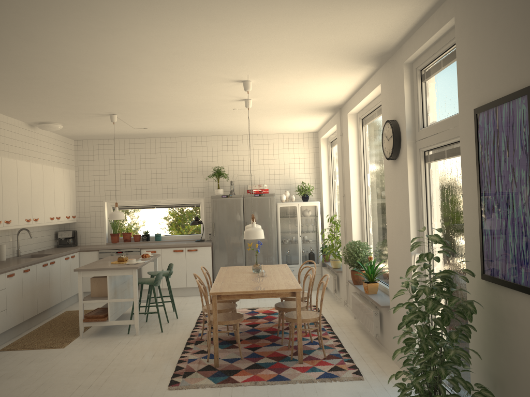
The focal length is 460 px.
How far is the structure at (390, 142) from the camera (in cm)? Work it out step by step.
Opposite edges: (391, 120), (391, 159)
Real span ≈ 36.7 cm
Span in the image = 159 - 120 = 39 px
Distance = focal length * real span / span in the image = 460 * 36.7 / 39 = 432.9 cm
